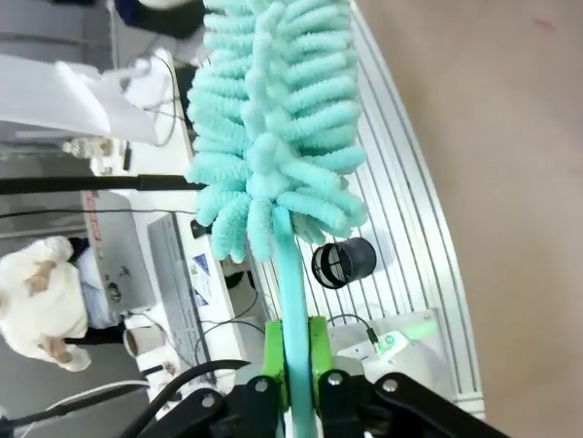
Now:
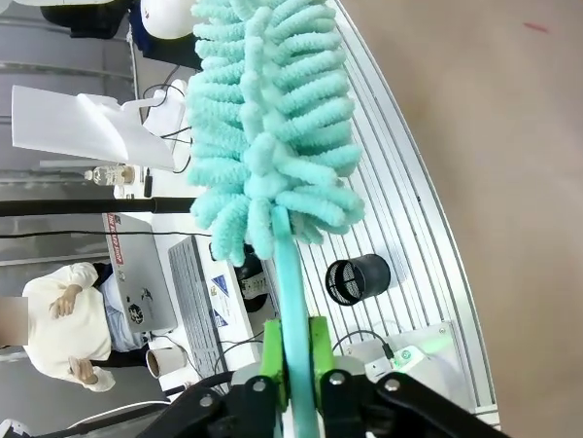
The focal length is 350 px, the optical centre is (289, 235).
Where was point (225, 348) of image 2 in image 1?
[206, 329]
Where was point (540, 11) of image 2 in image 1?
[549, 11]
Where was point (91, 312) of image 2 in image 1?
[67, 289]
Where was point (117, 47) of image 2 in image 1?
[96, 14]
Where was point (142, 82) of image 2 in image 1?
[121, 50]
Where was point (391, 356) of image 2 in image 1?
[374, 341]
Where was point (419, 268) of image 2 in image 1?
[405, 253]
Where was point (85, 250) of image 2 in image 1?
[60, 223]
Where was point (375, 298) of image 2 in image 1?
[360, 281]
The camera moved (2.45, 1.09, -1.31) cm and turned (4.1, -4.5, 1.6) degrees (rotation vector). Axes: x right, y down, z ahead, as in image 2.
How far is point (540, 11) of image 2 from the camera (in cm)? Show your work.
In image 1: (549, 11)
Lens distortion: too large to triangulate
Estimated depth ≈ 29.0 cm
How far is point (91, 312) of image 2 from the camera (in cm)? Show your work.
In image 1: (67, 289)
Lens distortion: too large to triangulate
Estimated depth ≈ 137.1 cm
